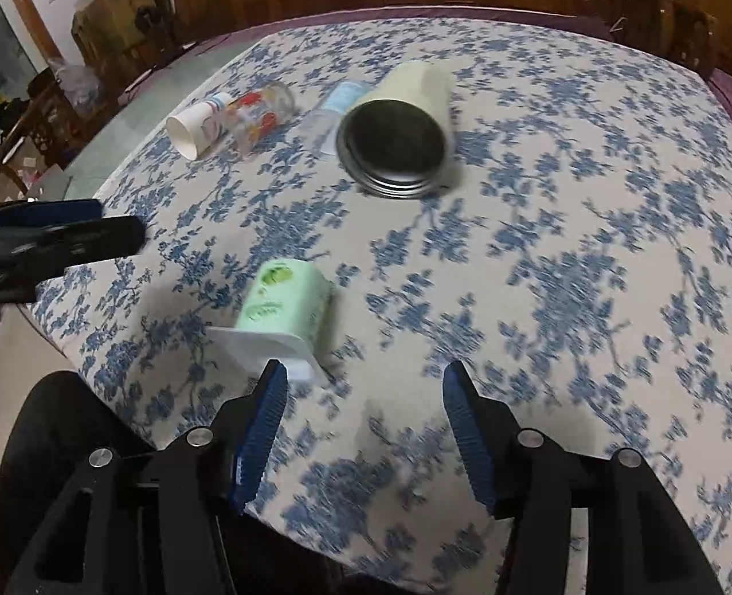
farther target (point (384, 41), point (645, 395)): point (384, 41)
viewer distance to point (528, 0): 77.5 centimetres
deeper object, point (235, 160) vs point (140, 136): point (140, 136)
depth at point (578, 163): 27.0 centimetres
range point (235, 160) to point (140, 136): 35.2 centimetres
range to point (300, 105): 41.0 centimetres
